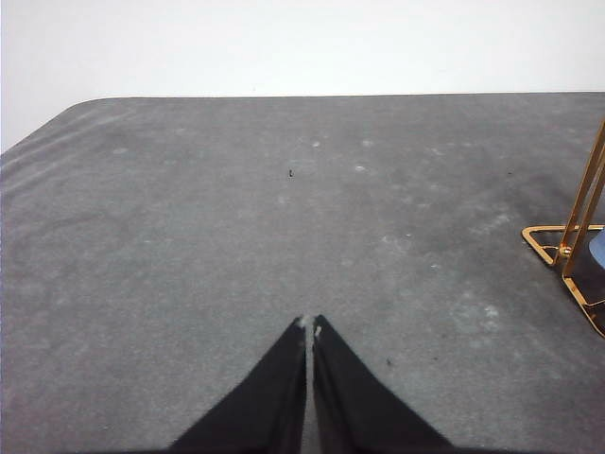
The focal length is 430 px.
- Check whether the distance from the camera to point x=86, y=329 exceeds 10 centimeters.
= yes
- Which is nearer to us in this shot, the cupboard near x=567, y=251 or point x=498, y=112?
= cupboard near x=567, y=251
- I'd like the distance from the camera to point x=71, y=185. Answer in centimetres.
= 46.1
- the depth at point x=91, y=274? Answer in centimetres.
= 33.4
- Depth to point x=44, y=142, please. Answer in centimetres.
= 57.0
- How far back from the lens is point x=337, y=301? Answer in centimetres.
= 30.3
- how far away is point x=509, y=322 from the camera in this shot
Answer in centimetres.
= 28.4
